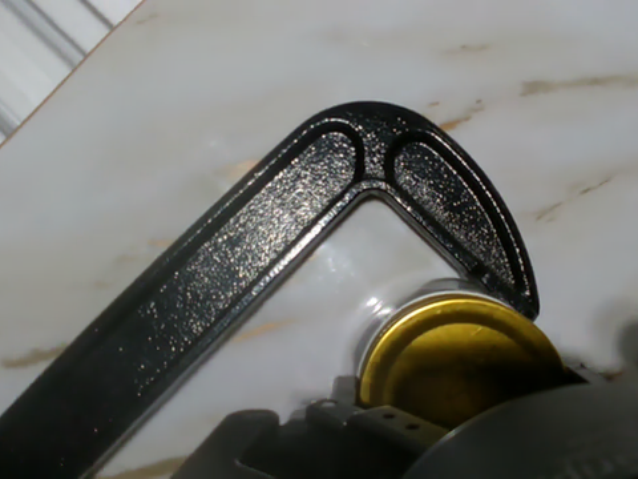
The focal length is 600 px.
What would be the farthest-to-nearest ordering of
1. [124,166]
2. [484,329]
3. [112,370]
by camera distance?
[124,166], [112,370], [484,329]

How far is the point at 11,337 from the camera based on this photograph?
29.0cm

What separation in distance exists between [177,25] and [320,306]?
15.5cm

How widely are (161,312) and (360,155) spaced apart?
0.116 metres

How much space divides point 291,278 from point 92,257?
3.72 inches

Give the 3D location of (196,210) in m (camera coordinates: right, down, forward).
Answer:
(-0.059, -0.014, 0.293)

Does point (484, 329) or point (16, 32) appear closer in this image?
point (484, 329)

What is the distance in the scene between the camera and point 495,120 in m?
0.293

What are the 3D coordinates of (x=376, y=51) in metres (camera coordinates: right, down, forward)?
(0.029, -0.093, 0.298)

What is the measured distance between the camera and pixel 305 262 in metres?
0.289

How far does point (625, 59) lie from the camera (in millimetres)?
294

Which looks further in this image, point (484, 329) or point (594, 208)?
point (594, 208)

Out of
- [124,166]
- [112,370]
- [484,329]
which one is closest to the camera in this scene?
[484,329]

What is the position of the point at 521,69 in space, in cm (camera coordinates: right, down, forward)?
(10.1, -8.4, 29.5)

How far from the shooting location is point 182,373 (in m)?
0.276

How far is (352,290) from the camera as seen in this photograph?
0.944 ft

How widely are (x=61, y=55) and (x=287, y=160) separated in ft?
0.408

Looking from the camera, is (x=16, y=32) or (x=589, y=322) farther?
(x=16, y=32)

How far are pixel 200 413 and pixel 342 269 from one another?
0.308 feet

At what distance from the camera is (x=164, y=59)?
301 millimetres

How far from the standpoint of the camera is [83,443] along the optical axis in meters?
0.272

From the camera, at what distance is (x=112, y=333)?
0.277m

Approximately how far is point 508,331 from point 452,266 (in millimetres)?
85
